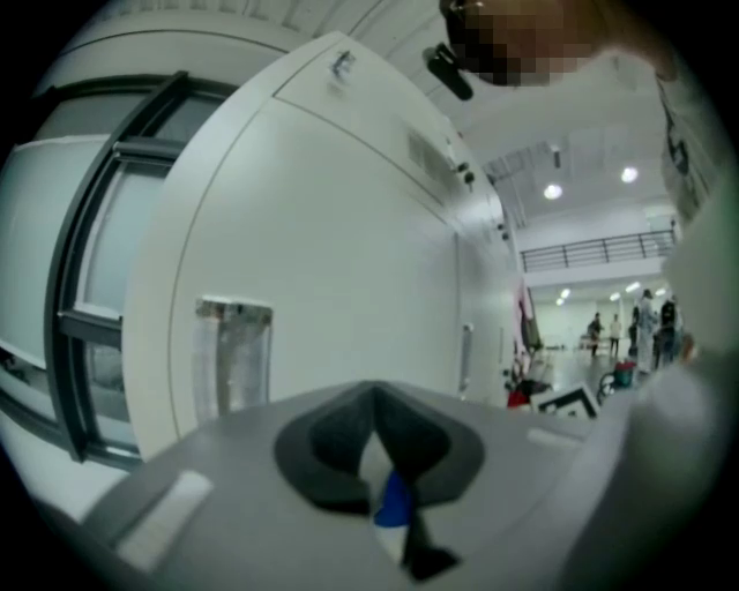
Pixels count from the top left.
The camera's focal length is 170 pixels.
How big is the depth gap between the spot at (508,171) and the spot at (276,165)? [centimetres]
299.6

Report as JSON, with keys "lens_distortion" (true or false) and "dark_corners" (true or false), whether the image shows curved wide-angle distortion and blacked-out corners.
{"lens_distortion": true, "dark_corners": true}

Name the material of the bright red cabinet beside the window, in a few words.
The cabinet is off-white, not red; its material is unclear.

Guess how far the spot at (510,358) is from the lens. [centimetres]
55.4

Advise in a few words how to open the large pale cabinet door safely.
Pull gently, keeping its swing path clear.

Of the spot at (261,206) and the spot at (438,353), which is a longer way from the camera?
spot at (438,353)

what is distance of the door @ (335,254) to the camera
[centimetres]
12.4

